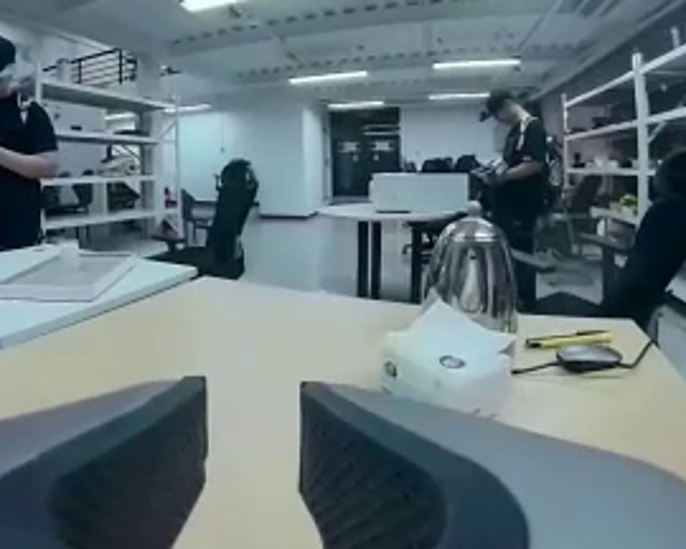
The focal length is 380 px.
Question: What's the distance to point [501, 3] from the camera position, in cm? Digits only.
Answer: 348.7

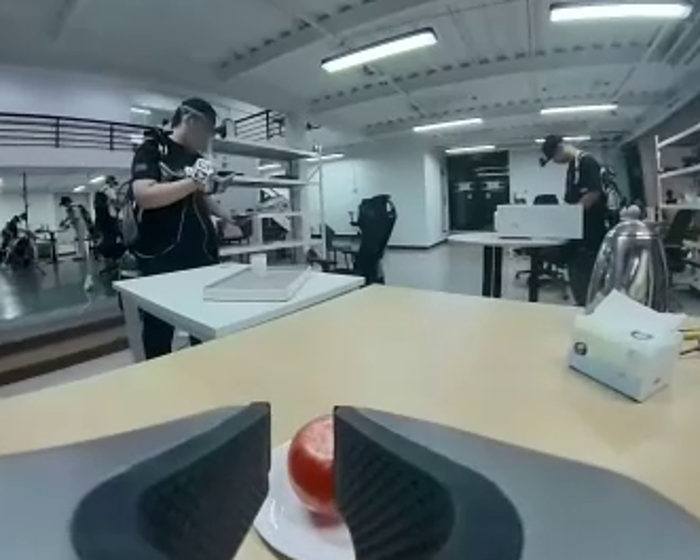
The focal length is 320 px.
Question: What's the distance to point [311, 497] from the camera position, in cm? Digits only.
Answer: 20.3

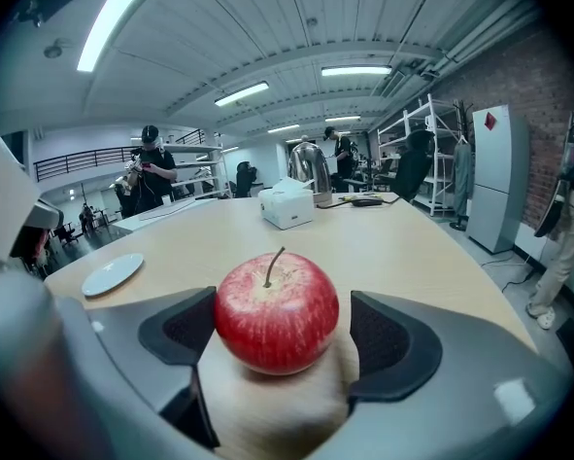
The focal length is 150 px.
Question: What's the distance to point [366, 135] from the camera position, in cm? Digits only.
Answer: 455.1

